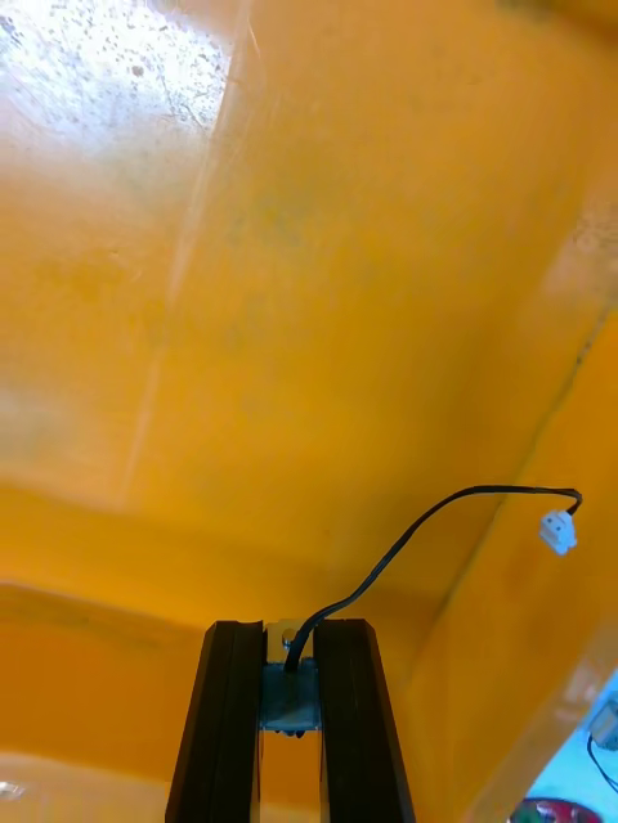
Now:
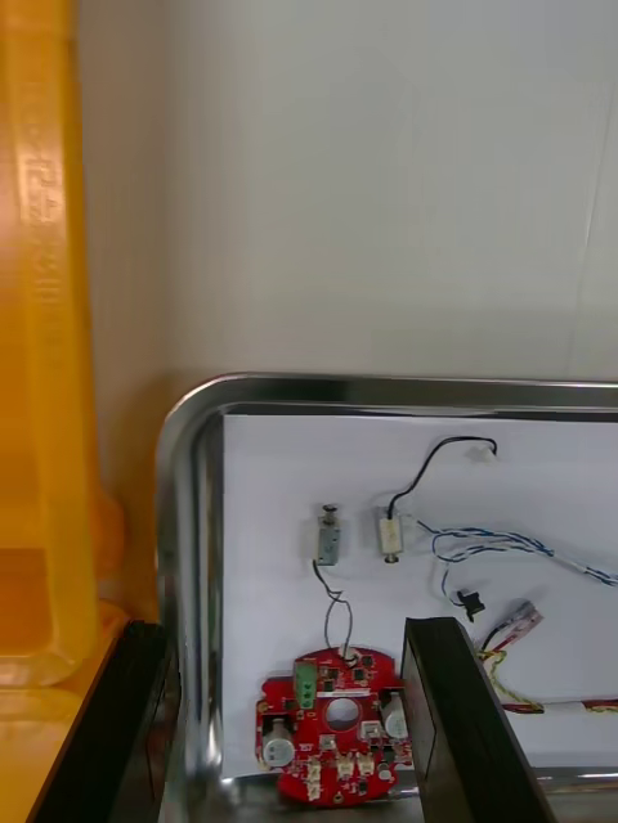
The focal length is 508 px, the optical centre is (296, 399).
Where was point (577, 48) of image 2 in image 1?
out of view
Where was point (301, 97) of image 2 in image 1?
out of view
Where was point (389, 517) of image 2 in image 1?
out of view
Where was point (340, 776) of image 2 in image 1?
out of view
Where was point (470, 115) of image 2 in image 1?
out of view
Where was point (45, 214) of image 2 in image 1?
out of view
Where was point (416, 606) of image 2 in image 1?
out of view
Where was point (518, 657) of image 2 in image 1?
out of view
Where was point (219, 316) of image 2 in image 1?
out of view
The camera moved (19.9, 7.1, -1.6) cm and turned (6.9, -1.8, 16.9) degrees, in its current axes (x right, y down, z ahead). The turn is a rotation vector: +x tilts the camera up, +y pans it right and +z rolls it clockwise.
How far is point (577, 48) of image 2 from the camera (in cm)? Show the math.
Same point in image 1: out of view, so can't triangulate
Depth ≈ 21.1 cm
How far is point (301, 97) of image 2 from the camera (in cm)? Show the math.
Same point in image 1: out of view, so can't triangulate
Depth ≈ 20.9 cm
